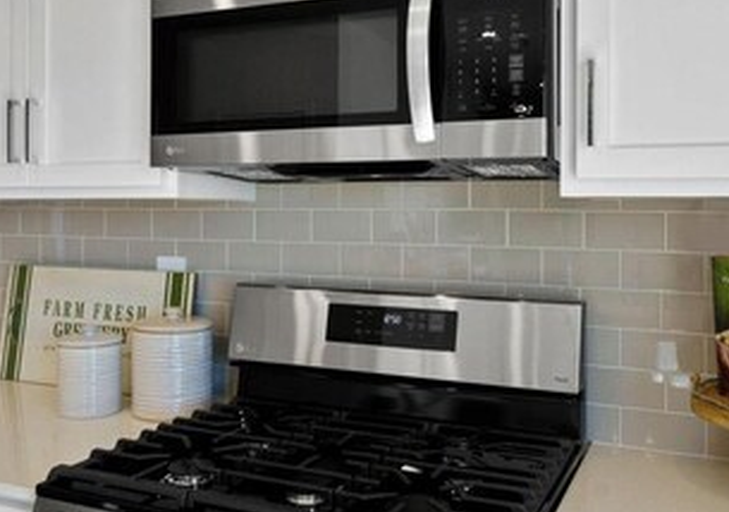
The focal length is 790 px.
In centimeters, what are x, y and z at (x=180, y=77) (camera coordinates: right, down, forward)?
(-36, -35, 154)

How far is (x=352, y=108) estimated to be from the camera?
4.54ft

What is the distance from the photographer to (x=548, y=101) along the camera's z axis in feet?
4.12

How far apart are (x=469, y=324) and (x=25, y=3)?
3.88 feet

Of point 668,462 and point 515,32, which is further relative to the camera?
point 668,462

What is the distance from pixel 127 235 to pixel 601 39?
52.8 inches

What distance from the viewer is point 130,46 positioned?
1.60 m

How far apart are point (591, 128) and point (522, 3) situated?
0.75 feet

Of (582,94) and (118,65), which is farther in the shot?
(118,65)

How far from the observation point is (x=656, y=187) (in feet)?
4.02

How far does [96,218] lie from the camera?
6.98ft

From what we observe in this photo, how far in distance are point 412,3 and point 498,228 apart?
0.55 meters

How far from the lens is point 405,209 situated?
5.72 ft

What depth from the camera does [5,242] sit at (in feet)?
7.40

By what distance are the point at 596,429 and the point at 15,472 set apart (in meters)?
1.10

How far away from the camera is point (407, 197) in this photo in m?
1.74

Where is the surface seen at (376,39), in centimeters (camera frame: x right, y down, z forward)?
(2, -38, 136)

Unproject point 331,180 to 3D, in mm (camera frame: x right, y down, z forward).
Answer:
(-76, -173, 1795)

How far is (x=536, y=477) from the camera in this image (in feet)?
4.25

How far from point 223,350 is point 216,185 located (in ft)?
1.43

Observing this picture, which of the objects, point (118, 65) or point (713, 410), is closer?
point (713, 410)
